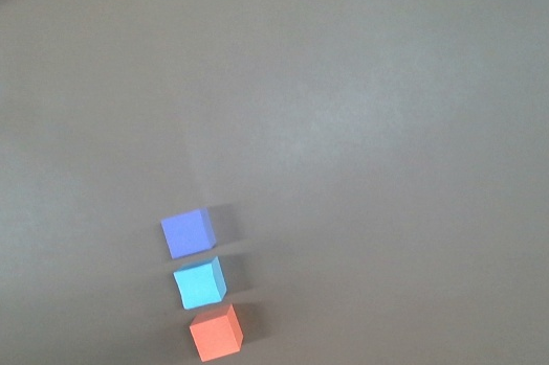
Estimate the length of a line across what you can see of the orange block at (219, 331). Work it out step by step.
Actual span ≈ 7.4 cm
Edges: (194, 340), (239, 325)
Span in pixels = √((239 − 194)² + (340 − 325)²) = 47 px
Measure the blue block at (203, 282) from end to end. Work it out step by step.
Actual span ≈ 7.0 cm
Edges: (179, 290), (223, 277)
Span in pixels = √((223 − 179)² + (290 − 277)²) = 46 px
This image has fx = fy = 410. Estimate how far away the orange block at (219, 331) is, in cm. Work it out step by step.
Depth = focal length × actual span ÷ span in pixels = 410 × 7.4 ÷ 47 = 64.6 cm
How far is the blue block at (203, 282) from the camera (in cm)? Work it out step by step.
Depth = focal length × actual span ÷ span in pixels = 410 × 7.0 ÷ 46 = 62.4 cm
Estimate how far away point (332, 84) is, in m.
0.608
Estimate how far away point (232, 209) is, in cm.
64.5
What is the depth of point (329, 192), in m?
0.635
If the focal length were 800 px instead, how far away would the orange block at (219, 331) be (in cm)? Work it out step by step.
Depth = focal length × actual span ÷ span in pixels = 800 × 7.4 ÷ 47 = 126.0 cm
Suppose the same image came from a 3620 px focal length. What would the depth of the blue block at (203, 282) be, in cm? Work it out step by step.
Depth = focal length × actual span ÷ span in pixels = 3620 × 7.0 ÷ 46 = 550.9 cm
